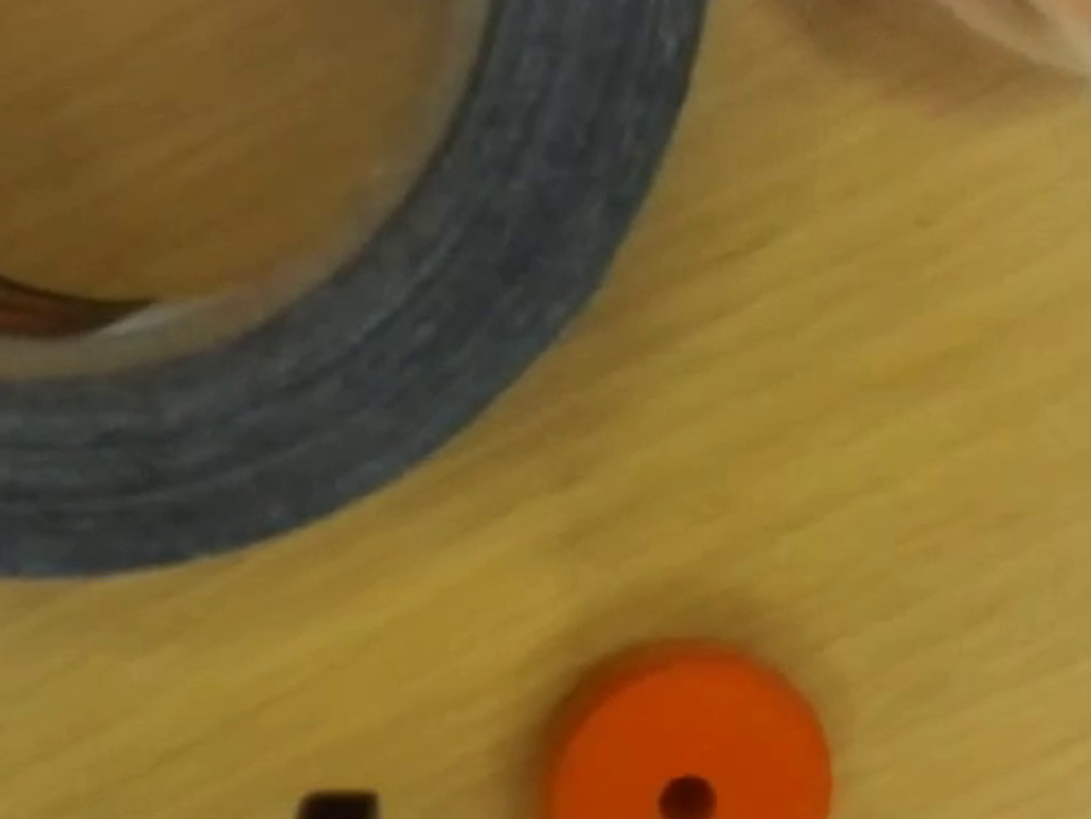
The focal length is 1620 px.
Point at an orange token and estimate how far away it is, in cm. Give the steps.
Pixel: (687, 786)
Endpoints: (547, 784), (830, 784)
Size in pixels = 830 - 547 = 283 px
Physical size: about 3.6 cm
Depth = focal length * physical size / size in pixels = 1620 * 3.6 / 283 = 20.6 cm
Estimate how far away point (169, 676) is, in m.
0.205
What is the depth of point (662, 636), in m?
0.208
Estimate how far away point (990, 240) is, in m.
0.197
